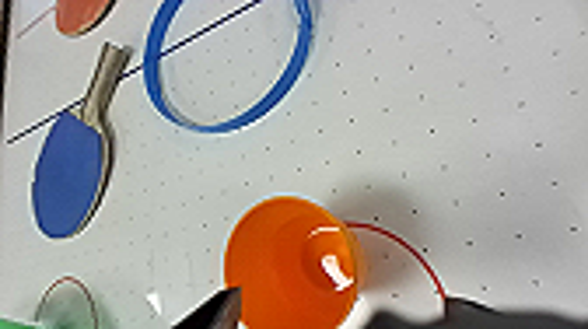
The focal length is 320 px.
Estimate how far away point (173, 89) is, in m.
0.350
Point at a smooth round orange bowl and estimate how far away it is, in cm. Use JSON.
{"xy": [295, 267], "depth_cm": 23.5}
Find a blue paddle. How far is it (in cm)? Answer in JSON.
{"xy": [75, 162], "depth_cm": 39.3}
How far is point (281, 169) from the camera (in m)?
0.267
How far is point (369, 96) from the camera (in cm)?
24.2
